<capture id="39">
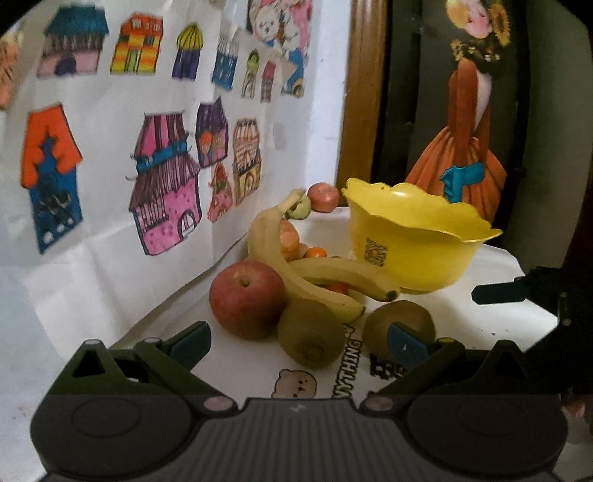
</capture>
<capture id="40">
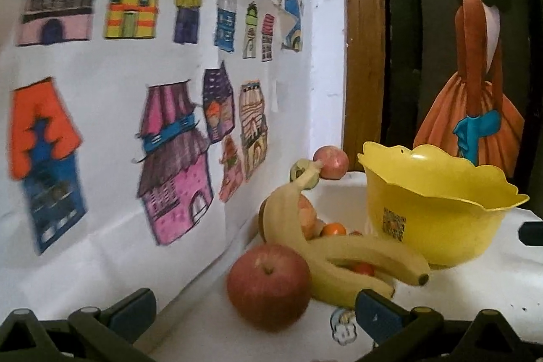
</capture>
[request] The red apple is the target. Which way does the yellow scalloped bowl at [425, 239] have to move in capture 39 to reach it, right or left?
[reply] left
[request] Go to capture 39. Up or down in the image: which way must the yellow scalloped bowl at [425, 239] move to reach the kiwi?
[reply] down
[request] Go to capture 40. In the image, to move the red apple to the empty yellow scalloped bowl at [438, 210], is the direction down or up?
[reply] up
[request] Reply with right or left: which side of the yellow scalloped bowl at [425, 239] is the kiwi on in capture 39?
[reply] left
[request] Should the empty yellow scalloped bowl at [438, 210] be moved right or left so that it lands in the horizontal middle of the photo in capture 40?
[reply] left
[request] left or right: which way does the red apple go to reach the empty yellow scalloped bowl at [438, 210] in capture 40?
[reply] right
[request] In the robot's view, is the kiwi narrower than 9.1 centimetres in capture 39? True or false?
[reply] true
